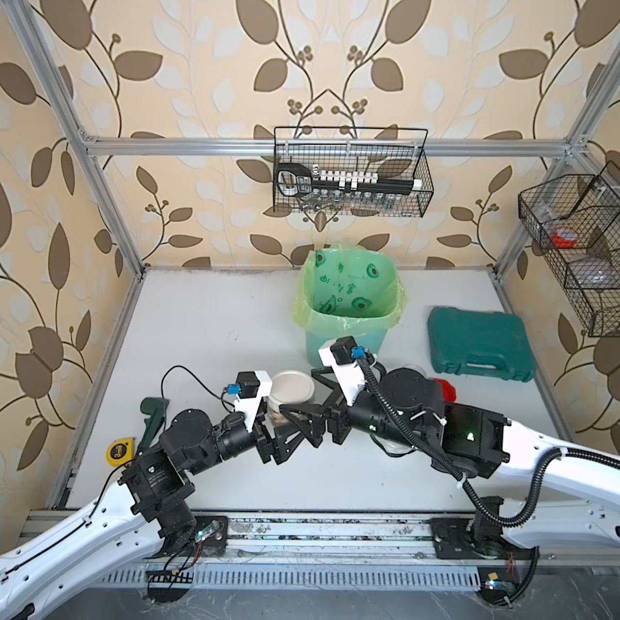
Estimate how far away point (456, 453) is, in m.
0.467
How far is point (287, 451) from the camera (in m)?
0.589
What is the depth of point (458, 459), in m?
0.464
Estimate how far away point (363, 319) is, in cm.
77.7
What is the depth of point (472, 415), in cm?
49.2
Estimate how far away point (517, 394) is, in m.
0.952
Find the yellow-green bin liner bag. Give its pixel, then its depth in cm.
(344, 293), 100.3 cm
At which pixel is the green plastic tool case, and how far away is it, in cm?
(486, 343), 98.3 cm
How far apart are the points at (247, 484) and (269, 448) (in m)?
0.450
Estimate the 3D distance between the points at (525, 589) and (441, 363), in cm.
45.7
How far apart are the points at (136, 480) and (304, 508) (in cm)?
38.8
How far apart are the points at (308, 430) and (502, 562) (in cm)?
53.0
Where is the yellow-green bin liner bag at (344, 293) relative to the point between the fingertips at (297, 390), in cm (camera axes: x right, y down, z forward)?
12.5, -17.1, 38.7
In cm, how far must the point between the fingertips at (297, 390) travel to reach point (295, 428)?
6.0
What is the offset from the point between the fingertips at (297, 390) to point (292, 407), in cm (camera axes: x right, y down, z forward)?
-0.7, 1.2, -6.1
